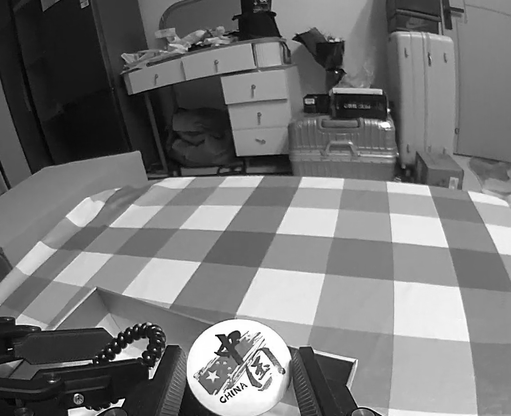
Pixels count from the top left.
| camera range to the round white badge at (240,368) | 111 millimeters. |
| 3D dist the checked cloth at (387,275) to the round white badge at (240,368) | 202 millimeters. |
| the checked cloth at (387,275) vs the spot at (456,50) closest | The checked cloth at (387,275). |
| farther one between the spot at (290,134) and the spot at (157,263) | The spot at (290,134). |
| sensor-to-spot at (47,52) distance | 1721 millimeters. |
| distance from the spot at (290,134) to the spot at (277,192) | 1002 millimeters. |
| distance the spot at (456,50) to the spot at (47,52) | 2624 millimeters. |
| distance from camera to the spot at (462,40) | 1449 millimeters. |
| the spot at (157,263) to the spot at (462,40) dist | 2089 millimeters. |
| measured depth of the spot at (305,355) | 105 millimeters. |
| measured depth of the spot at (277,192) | 456 millimeters. |
